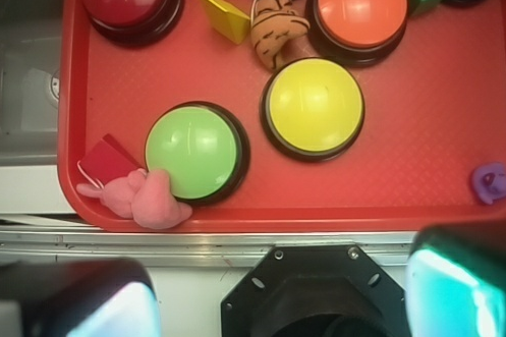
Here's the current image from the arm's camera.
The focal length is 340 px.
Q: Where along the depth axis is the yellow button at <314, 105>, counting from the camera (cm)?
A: 25.5 centimetres.
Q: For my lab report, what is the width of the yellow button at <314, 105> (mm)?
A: 81 millimetres.
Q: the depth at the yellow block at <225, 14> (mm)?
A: 236 millimetres.
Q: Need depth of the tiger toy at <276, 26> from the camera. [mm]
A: 245 millimetres.
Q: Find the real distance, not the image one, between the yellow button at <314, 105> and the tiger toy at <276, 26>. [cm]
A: 6.4 centimetres.
